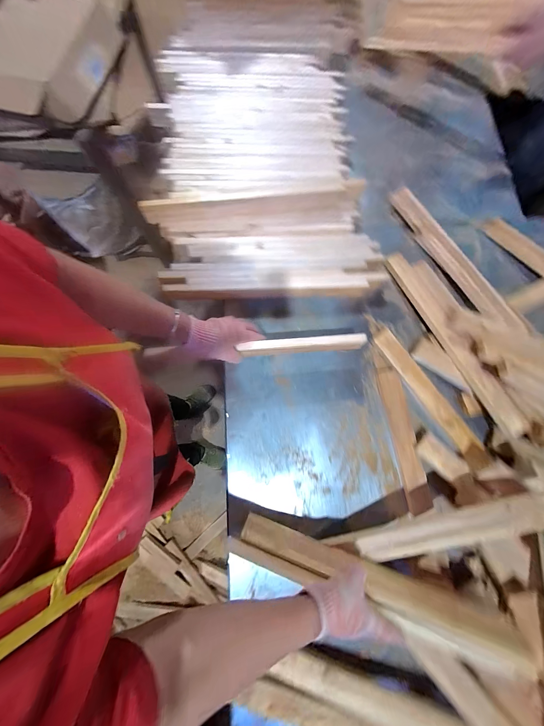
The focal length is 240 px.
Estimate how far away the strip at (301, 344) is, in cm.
53.8
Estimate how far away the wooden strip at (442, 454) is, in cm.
53.8
